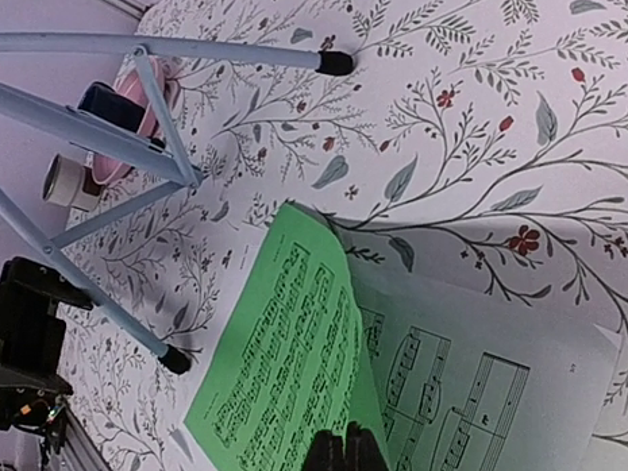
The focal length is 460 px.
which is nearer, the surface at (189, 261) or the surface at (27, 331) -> the surface at (27, 331)
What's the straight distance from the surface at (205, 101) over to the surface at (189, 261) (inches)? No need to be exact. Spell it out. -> seven inches
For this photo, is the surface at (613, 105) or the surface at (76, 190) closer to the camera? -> the surface at (613, 105)
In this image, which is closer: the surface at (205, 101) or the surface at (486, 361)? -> the surface at (486, 361)
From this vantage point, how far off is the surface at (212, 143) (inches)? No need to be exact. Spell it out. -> eighteen inches
